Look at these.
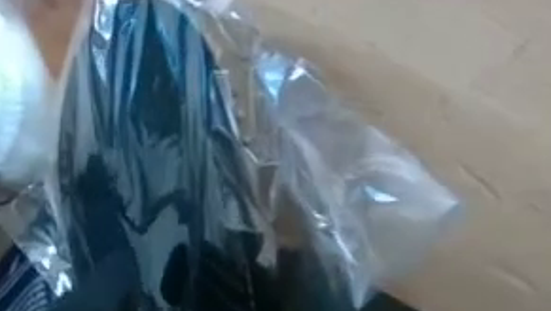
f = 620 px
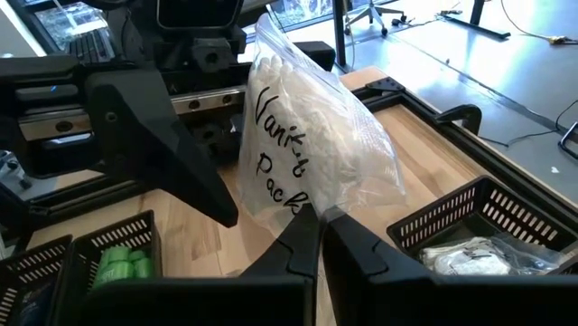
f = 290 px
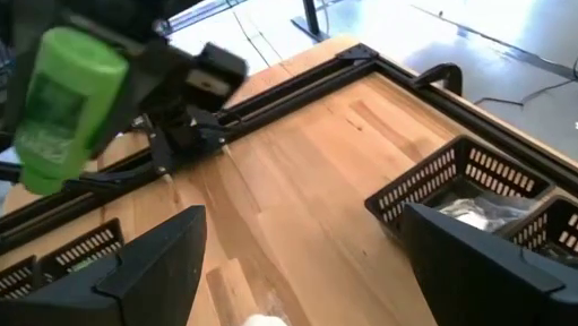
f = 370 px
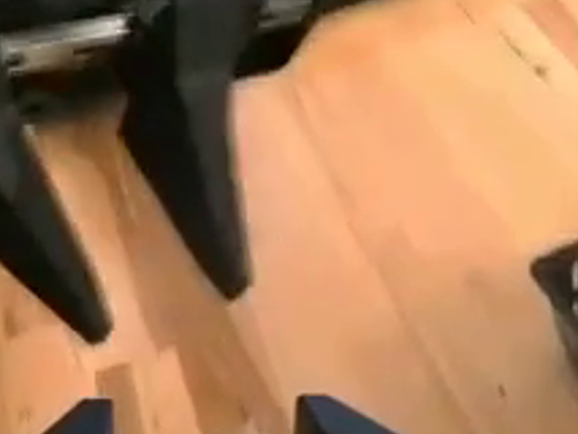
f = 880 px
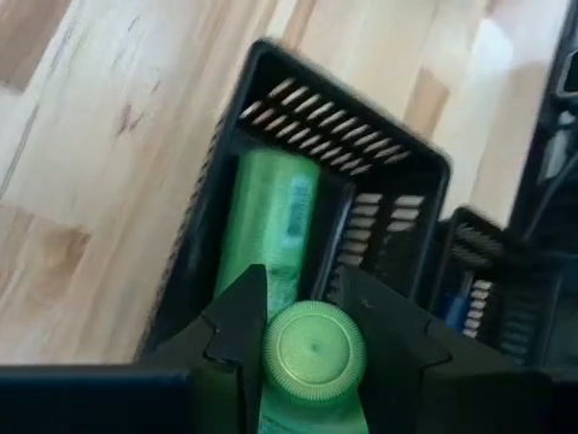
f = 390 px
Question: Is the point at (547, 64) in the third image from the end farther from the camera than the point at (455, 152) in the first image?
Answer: yes

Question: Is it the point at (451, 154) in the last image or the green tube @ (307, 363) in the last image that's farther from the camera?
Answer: point at (451, 154) in the last image

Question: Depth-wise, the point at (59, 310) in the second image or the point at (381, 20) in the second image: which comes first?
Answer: point at (59, 310) in the second image

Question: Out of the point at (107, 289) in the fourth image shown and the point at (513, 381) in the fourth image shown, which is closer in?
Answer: point at (513, 381) in the fourth image shown

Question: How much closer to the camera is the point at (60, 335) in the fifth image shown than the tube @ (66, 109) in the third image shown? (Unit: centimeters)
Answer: 2.6

